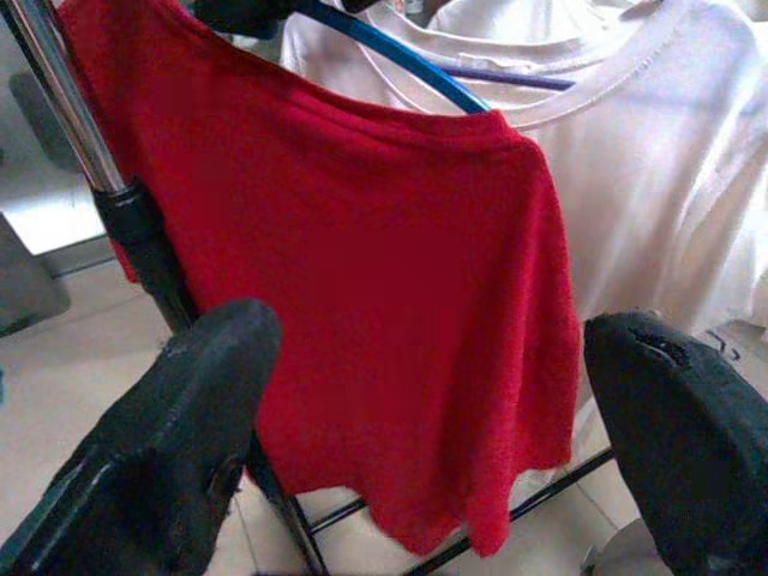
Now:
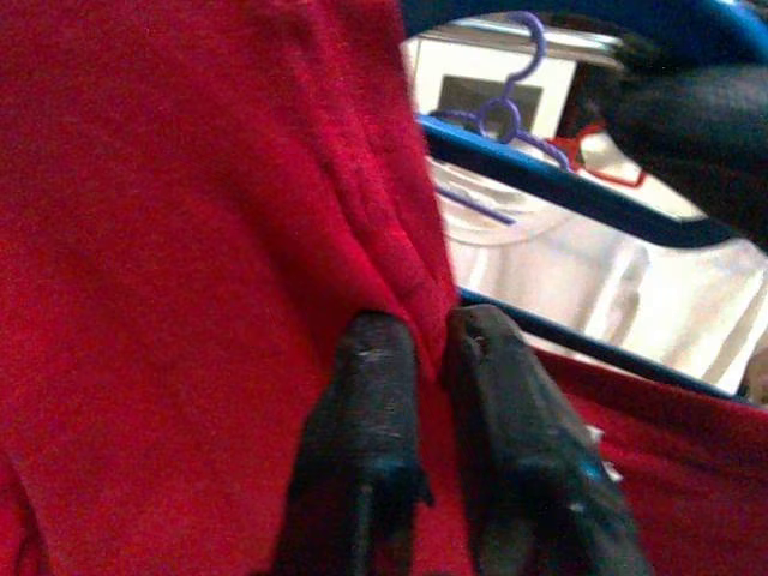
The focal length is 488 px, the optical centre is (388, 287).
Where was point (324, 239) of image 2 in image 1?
moved
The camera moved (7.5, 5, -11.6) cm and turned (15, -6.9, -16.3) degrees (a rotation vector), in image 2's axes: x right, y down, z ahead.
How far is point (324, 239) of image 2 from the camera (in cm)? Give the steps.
In image 1: it moved, so can't triangulate
Depth ~ 8.2 cm
